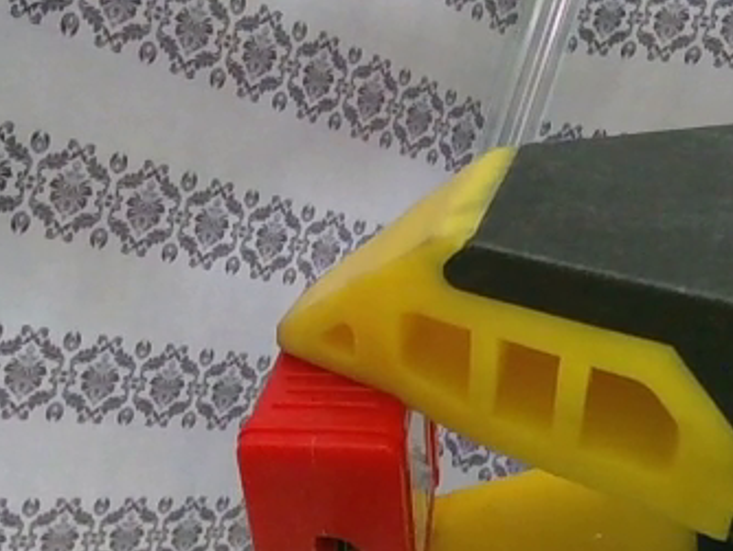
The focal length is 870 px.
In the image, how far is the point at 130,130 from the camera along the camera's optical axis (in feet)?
1.98

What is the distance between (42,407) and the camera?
613 millimetres

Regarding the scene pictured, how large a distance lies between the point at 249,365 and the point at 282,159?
176 millimetres

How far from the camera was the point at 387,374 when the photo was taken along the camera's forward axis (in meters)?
0.11

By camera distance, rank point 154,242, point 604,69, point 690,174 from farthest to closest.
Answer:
point 604,69 → point 154,242 → point 690,174

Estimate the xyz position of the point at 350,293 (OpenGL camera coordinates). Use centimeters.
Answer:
(-0.2, -0.2, -10.7)

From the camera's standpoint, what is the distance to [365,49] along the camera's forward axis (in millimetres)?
722

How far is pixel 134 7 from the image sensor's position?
585 mm

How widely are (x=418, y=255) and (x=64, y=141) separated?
52.9 centimetres

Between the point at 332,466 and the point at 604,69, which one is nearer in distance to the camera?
the point at 332,466

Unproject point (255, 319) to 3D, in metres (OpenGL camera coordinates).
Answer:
(-0.094, -0.037, -0.723)

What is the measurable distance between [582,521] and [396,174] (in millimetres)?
663

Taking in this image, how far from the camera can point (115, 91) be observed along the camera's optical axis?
59.0cm

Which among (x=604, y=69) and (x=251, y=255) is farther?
(x=604, y=69)

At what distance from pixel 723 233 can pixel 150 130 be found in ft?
1.86

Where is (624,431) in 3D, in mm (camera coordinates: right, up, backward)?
(26, -16, -91)

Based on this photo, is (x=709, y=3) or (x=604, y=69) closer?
(x=709, y=3)

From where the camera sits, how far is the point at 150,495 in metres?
0.70

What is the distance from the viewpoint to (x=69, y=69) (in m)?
0.56

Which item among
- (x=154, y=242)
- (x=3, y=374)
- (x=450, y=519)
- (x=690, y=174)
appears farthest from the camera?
(x=154, y=242)

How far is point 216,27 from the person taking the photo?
62.8 centimetres
